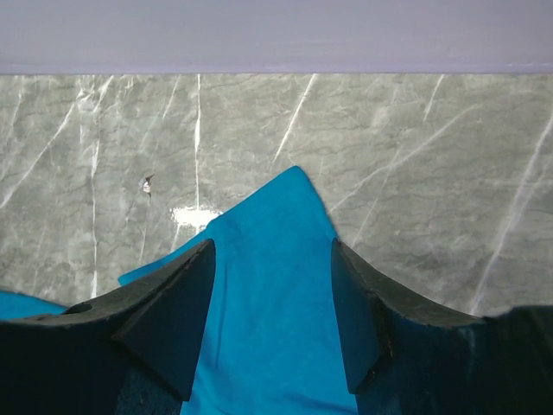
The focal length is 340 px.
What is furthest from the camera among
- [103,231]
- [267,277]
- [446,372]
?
[103,231]

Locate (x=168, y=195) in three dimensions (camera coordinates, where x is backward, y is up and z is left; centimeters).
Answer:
(-26.2, 0.8, 8.9)

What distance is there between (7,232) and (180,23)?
247 millimetres

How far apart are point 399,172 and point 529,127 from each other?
7.5 centimetres

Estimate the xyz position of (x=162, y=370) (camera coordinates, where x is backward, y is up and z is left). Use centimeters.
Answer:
(-8.7, -4.2, 3.1)

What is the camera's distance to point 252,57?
0.818 feet

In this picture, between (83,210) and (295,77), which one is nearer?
(295,77)

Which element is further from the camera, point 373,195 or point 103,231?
point 103,231

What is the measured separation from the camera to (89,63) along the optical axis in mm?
296

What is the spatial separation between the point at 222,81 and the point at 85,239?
17.3 cm

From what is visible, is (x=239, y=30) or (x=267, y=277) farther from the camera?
(x=239, y=30)

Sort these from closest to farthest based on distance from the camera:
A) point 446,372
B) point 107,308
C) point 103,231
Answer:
point 446,372 → point 107,308 → point 103,231

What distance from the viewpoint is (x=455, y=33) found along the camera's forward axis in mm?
209

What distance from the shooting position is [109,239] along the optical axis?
27.7 centimetres

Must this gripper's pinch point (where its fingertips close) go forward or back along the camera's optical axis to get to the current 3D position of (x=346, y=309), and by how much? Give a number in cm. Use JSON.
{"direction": "back", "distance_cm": 4.2}

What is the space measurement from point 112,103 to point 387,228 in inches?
9.60

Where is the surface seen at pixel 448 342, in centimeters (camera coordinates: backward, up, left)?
(-4.5, -1.8, -2.2)

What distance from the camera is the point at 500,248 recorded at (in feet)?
0.635

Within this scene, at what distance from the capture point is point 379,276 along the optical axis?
100 mm

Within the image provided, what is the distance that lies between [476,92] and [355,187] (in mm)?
91

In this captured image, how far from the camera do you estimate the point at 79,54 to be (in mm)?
301

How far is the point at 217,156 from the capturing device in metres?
0.252

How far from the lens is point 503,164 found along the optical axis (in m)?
0.196

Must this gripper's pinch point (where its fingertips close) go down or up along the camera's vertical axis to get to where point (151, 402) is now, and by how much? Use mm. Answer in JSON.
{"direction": "down", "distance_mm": 29}

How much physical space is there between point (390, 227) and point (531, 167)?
86 millimetres

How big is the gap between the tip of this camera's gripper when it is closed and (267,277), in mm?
89

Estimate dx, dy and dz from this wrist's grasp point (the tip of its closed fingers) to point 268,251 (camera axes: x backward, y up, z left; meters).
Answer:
(-0.085, -0.013, 0.005)
